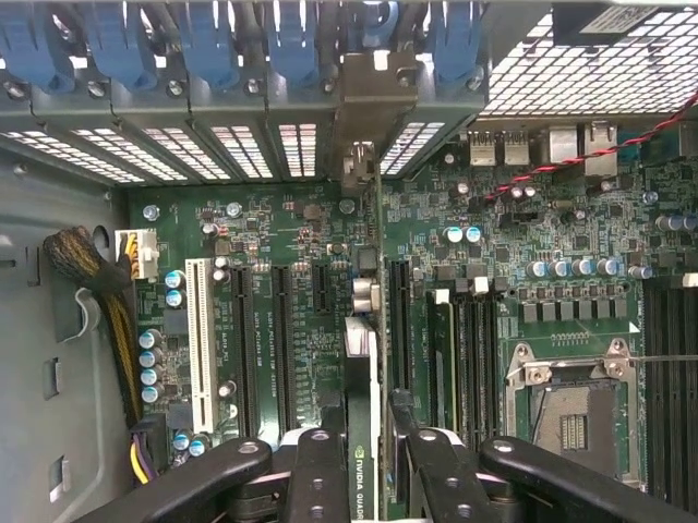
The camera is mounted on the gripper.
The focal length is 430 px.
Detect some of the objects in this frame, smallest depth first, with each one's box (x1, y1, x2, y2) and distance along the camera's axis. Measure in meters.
- blue plastic clip: [79, 2, 157, 92], 0.097 m
- blue plastic clip: [0, 2, 75, 95], 0.098 m
- blue plastic clip: [172, 2, 240, 90], 0.101 m
- blue plastic clip: [266, 1, 320, 87], 0.102 m
- blue plastic clip: [429, 2, 481, 83], 0.104 m
- black power cable bundle: [43, 227, 142, 427], 0.151 m
- red wire: [485, 92, 698, 200], 0.176 m
- white PCI slot: [185, 258, 219, 434], 0.211 m
- cylindrical capacitor: [141, 384, 164, 403], 0.212 m
- cylindrical capacitor: [139, 348, 164, 368], 0.213 m
- cylindrical capacitor: [139, 329, 163, 350], 0.213 m
- cylindrical capacitor: [165, 270, 185, 289], 0.214 m
- black PCIe slot: [230, 267, 260, 437], 0.220 m
- black PCIe slot: [272, 266, 298, 434], 0.222 m
- black PCIe slot: [389, 262, 412, 390], 0.225 m
- cylindrical capacitor: [443, 226, 464, 244], 0.226 m
- cylindrical capacitor: [526, 262, 546, 278], 0.231 m
- cylindrical capacitor: [571, 259, 593, 276], 0.232 m
- cylindrical capacitor: [597, 258, 618, 276], 0.234 m
- cylindrical capacitor: [628, 266, 653, 280], 0.237 m

